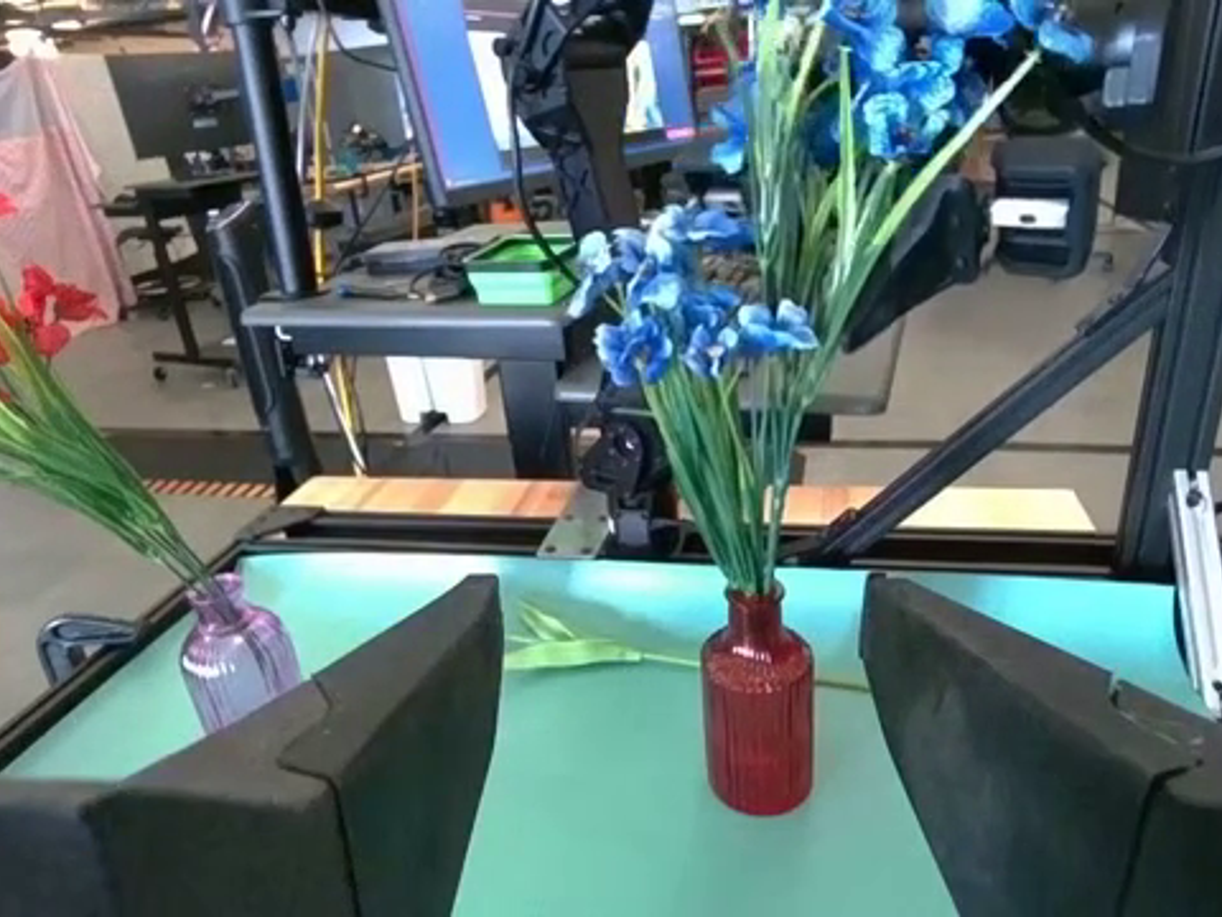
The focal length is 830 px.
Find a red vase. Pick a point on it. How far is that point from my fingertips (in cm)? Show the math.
Where the fingertips would meet: at (689, 610), depth: about 11.0 cm
Red vase: at (754, 653), depth: about 41.8 cm
Ahead = object depth - fingertip depth = 41.8 - 11.0 = 30.8 cm
Right of the fingertips: about 6.2 cm
Down from the fingertips: about 7.6 cm
Distance = sqrt(ahead^2 + right^2 + down^2) = sqrt(30.8^2 + 6.2^2 + 7.6^2) = 32.3 cm
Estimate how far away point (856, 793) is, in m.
0.443
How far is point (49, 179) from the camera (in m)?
4.824
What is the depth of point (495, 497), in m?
0.807
